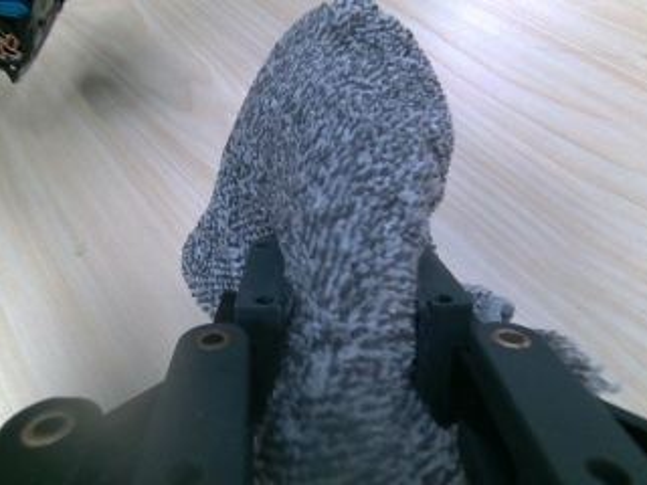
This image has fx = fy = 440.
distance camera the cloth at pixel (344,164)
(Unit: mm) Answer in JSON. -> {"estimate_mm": 79}
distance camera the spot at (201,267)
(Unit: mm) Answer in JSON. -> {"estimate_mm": 107}
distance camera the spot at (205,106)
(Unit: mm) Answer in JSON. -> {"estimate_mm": 239}
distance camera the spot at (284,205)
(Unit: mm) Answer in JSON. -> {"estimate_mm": 84}
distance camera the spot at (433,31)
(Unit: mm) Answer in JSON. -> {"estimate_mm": 250}
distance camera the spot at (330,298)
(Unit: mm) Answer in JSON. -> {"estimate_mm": 74}
